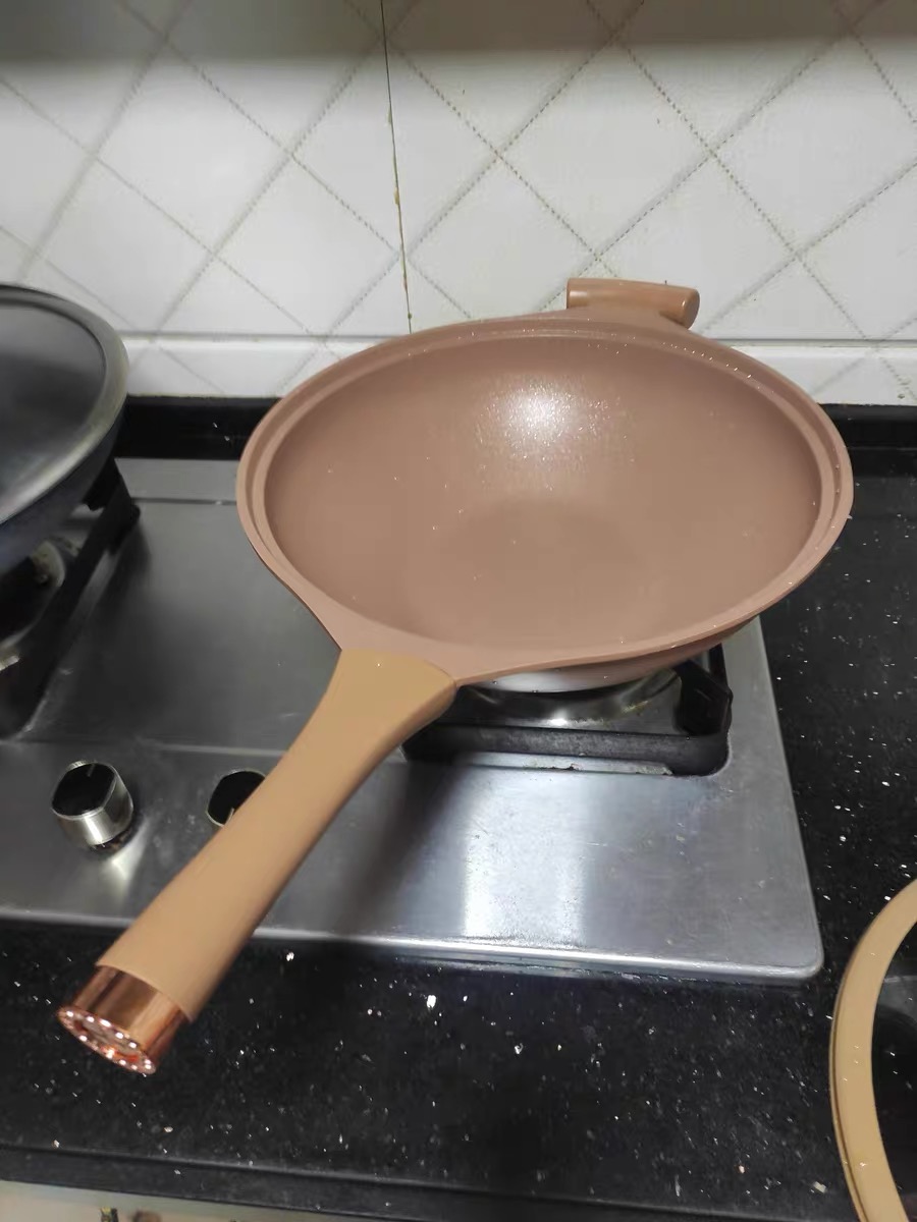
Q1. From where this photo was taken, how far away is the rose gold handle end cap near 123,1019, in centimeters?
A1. That's 42.4 cm.

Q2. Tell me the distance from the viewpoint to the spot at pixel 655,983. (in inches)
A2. It's about 23.3 in away.

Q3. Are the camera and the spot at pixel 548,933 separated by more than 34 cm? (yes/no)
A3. yes

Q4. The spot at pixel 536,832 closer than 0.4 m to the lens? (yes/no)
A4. no

